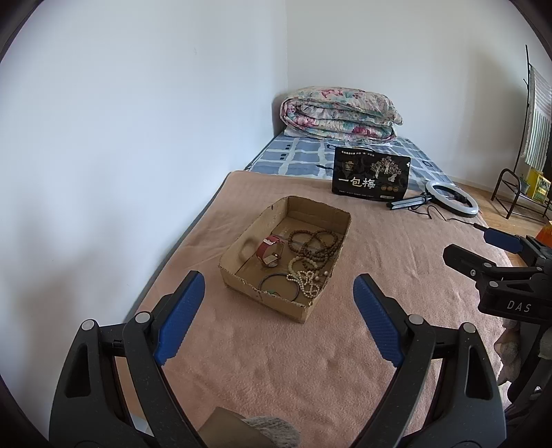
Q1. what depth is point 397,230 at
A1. About 0.493 meters from the camera.

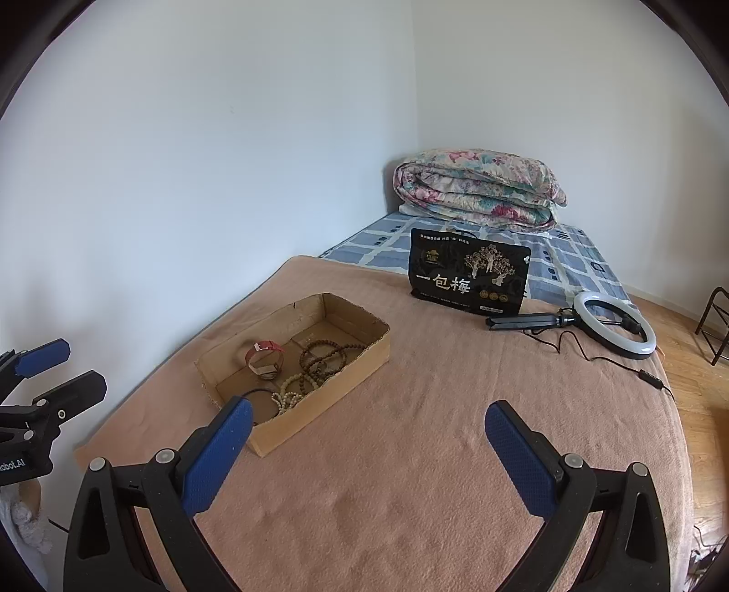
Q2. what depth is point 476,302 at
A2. About 0.521 meters from the camera.

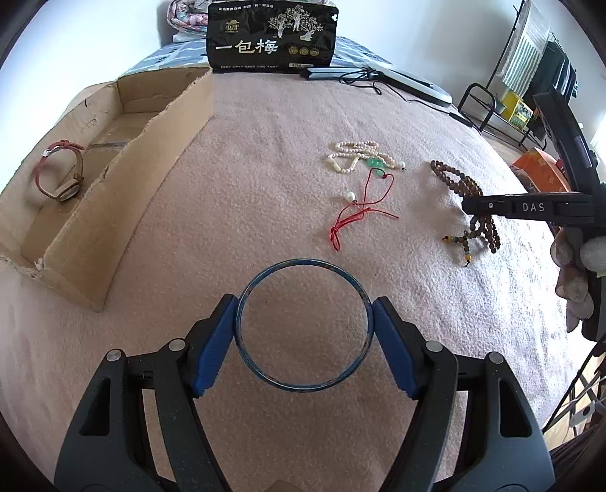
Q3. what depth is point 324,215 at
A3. About 0.178 meters from the camera.

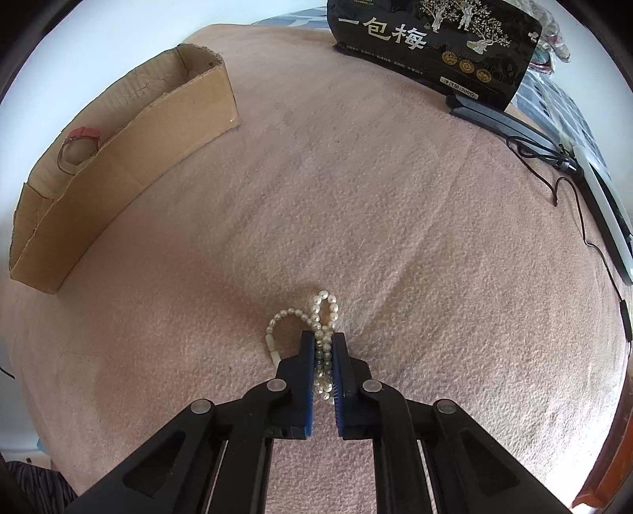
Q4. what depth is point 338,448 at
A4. About 0.104 meters from the camera.

